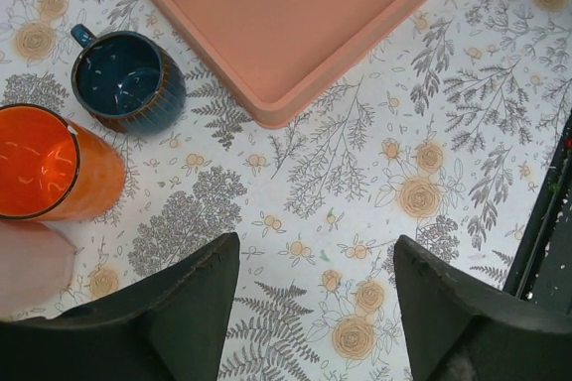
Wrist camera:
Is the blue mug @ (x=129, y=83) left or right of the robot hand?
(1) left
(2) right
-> 1
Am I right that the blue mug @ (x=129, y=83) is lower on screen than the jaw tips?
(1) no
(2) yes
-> 1
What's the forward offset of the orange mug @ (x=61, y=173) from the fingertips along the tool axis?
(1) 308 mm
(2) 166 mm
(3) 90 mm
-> 2
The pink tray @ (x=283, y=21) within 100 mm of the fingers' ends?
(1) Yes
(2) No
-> 2
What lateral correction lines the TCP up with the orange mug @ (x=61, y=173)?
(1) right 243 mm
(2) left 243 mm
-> 2
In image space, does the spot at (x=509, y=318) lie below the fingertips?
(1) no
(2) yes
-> 2
